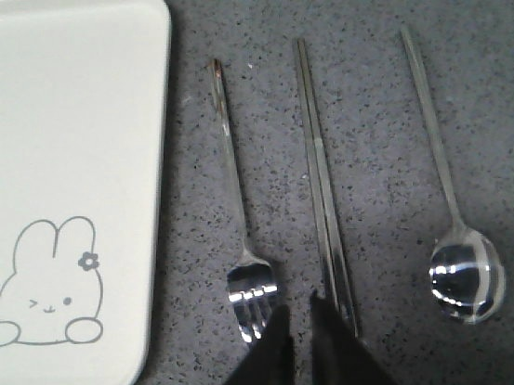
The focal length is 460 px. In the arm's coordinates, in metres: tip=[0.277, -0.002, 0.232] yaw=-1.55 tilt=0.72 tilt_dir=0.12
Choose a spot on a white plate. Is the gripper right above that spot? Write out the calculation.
White plate: at (84, 64)
Spot straight below the gripper: (306, 337)
Error right in the picture ≈ -0.150 m
Error up in the picture ≈ 0.188 m
Picture right, in the arm's axes = (cos(yaw), sin(yaw)) = (cos(-1.55), sin(-1.55)) = (0.021, -1.000)
Picture up, in the arm's axes = (-sin(yaw), cos(yaw)) = (1.000, 0.021)
Move = error right × picture right + error up × picture up = -0.150 × (0.021, -1.000) + 0.188 × (1.000, 0.021) = (0.185, 0.154) m
New position = tip + move = (0.277, -0.002) + (0.185, 0.154) = (0.462, 0.152) m
Distance to move = √(0.185² + 0.154²) = 0.241 m
Lined up (within 0.02 m)? 0.241 ≥ 0.02, so no
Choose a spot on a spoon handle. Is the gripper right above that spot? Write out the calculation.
Spoon handle: at (414, 56)
Spot straight below the gripper: (306, 337)
Error right in the picture ≈ 0.061 m
Error up in the picture ≈ 0.176 m
Picture right, in the arm's axes = (cos(yaw), sin(yaw)) = (cos(-1.55), sin(-1.55)) = (0.021, -1.000)
Picture up, in the arm's axes = (-sin(yaw), cos(yaw)) = (1.000, 0.021)
Move = error right × picture right + error up × picture up = 0.061 × (0.021, -1.000) + 0.176 × (1.000, 0.021) = (0.177, -0.057) m
New position = tip + move = (0.277, -0.002) + (0.177, -0.057) = (0.454, -0.059) m
Distance to move = √(0.177² + (-0.057)²) = 0.186 m
Lined up (within 0.02 m)? 0.186 ≥ 0.02, so no
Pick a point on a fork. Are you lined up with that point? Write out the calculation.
Fork: at (253, 289)
Spot straight below the gripper: (306, 337)
Error right in the picture ≈ -0.035 m
Error up in the picture ≈ 0.034 m
Picture right, in the arm's axes = (cos(yaw), sin(yaw)) = (cos(-1.55), sin(-1.55)) = (0.021, -1.000)
Picture up, in the arm's axes = (-sin(yaw), cos(yaw)) = (1.000, 0.021)
Move = error right × picture right + error up × picture up = -0.035 × (0.021, -1.000) + 0.034 × (1.000, 0.021) = (0.033, 0.036) m
New position = tip + move = (0.277, -0.002) + (0.033, 0.036) = (0.310, 0.034) m
Distance to move = √(0.033² + 0.036²) = 0.049 m
Lined up (within 0.02 m)? 0.049 ≥ 0.02, so no
